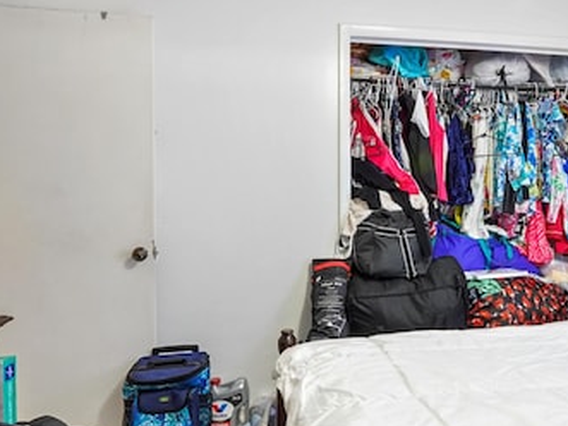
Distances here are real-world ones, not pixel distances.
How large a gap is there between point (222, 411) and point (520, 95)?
241cm

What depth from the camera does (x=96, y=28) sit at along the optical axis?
2.69 metres

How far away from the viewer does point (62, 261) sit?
104 inches

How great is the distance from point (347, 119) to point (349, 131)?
6 centimetres

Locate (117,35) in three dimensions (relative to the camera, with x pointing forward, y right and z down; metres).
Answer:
(2.69, -0.71, -0.77)

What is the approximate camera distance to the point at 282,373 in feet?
5.07

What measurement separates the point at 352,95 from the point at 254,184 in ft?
2.43

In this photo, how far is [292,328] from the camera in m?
2.79

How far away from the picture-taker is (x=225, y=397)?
2618mm

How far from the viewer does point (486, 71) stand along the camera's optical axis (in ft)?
10.1

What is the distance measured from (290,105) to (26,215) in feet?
4.24

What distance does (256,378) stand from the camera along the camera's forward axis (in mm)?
2782

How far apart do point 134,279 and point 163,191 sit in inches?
17.3

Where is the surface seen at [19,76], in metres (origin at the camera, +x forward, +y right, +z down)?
(2.68, -1.11, -0.57)

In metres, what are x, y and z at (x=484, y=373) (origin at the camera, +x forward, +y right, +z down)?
(1.29, 0.50, 0.40)

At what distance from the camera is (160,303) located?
9.03ft

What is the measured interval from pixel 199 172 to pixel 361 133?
0.85 meters

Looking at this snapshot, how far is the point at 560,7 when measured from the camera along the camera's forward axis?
2.91m
